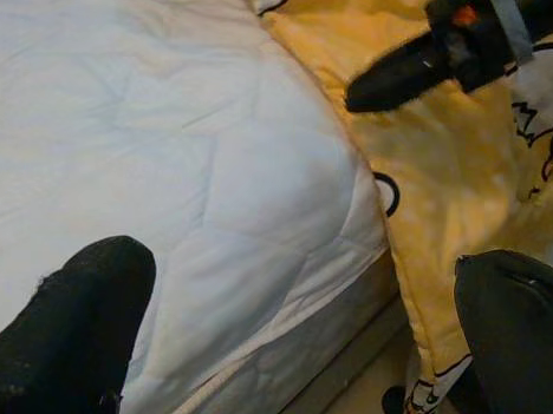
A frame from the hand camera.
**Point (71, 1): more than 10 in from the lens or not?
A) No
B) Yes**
B

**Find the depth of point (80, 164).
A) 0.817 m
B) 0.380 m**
B

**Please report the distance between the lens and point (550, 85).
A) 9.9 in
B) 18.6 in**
B

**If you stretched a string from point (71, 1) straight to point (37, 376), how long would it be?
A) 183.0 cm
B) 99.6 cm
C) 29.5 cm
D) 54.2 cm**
D

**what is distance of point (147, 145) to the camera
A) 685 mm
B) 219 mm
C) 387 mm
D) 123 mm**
C

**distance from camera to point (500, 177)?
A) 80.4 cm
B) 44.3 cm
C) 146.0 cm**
B

